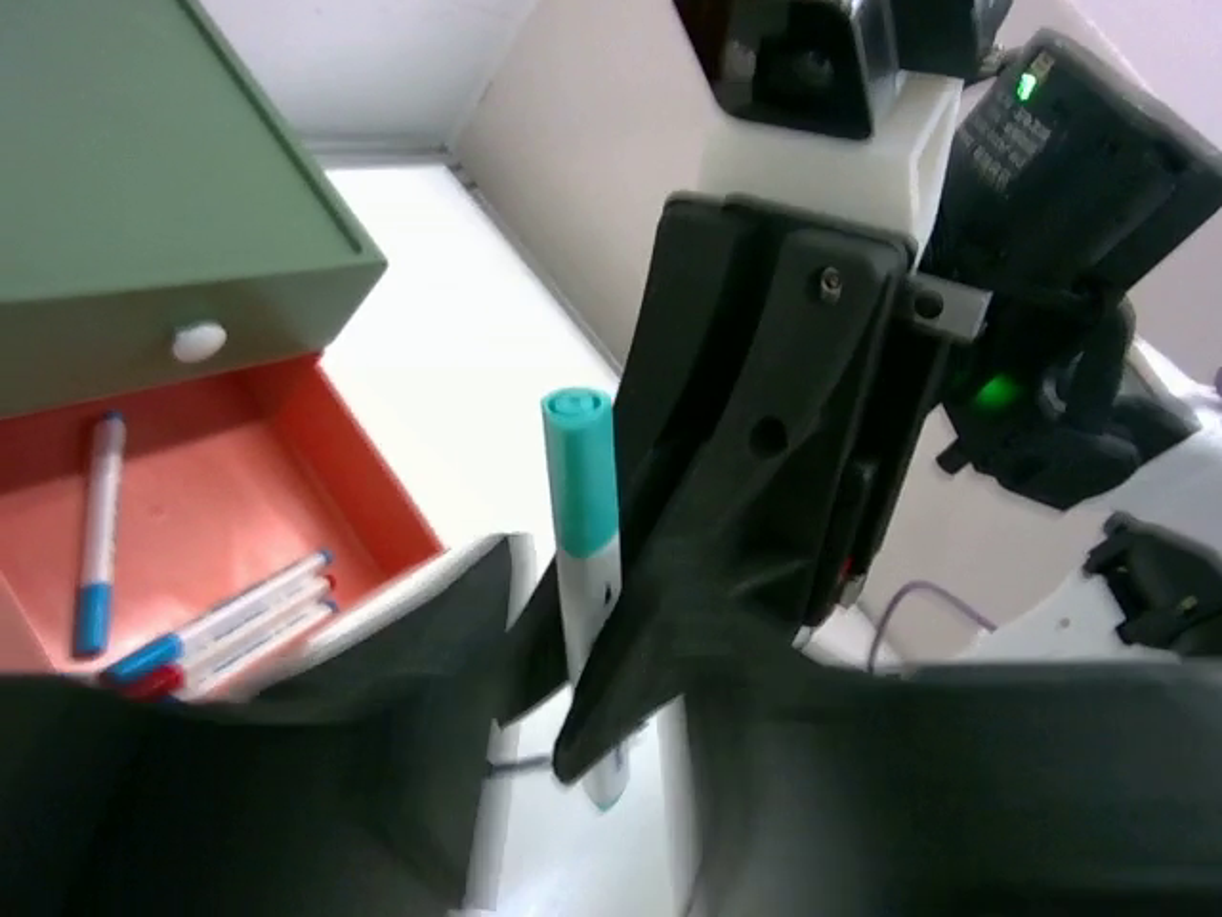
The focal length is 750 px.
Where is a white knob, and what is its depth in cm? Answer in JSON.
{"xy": [197, 342], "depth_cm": 31.2}
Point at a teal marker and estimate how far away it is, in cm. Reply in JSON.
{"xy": [579, 421], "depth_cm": 12.4}
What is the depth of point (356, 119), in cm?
80.1
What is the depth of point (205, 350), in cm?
31.9
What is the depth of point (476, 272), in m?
0.820
